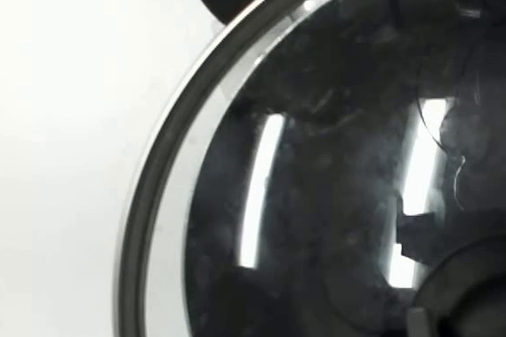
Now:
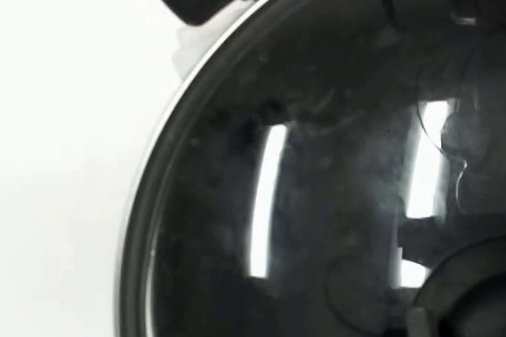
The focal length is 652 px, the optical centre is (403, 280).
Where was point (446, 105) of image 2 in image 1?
[445, 103]
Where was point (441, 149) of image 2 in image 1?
[441, 147]
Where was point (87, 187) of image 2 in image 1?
[125, 160]
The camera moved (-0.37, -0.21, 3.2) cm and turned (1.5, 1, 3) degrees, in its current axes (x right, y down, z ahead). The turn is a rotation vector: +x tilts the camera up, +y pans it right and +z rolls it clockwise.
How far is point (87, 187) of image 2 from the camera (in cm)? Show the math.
In image 1: (125, 160)
Lens distortion: small
Without the rotation = (125, 160) rotated by (-1.5, -1, -3) degrees = (107, 192)
Disparity in x = 107 - 87 = 20 px
Pixels from centre = 107 - 403 = -296 px
Depth = (focal length * move right - pixels from centre * move ahead) / disparity = (652 * (-0.37) - (-296) * 3.2) / 20 = (-241.24 - (-947.2)) / 20 = 705.96 / 20 = 35.3 cm
